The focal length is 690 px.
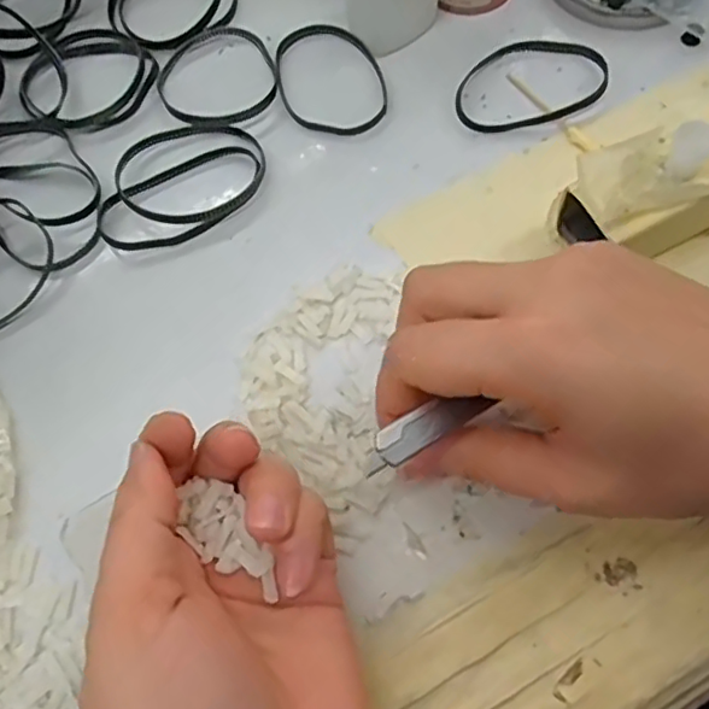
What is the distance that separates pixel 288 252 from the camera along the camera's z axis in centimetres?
28.4

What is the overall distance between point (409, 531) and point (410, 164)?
15.8 cm

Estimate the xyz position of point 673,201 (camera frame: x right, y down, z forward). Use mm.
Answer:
(113, -54, 242)

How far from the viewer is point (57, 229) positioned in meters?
0.290

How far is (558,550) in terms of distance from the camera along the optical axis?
23.1 cm

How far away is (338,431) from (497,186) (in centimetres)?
12.8

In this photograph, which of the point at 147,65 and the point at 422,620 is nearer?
the point at 422,620

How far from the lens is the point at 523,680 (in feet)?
0.698

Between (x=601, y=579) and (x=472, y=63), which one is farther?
(x=472, y=63)

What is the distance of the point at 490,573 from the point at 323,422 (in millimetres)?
78

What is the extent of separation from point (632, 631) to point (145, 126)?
28.2 cm

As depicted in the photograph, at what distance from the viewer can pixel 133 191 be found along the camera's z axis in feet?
0.969

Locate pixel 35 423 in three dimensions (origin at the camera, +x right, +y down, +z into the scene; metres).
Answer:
(-0.120, 0.026, 0.259)

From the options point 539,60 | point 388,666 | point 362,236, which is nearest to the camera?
point 388,666

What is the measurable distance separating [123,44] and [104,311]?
0.146 metres

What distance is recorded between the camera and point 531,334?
0.175m

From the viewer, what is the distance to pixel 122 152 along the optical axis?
0.306 metres

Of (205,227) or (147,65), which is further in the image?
(147,65)

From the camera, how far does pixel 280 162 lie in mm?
303

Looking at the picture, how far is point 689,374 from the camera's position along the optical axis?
0.559 ft

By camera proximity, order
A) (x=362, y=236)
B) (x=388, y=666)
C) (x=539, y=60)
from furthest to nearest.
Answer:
(x=539, y=60), (x=362, y=236), (x=388, y=666)

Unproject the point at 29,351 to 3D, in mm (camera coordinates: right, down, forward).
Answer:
(-129, -1, 272)

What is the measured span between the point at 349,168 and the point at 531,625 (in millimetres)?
196
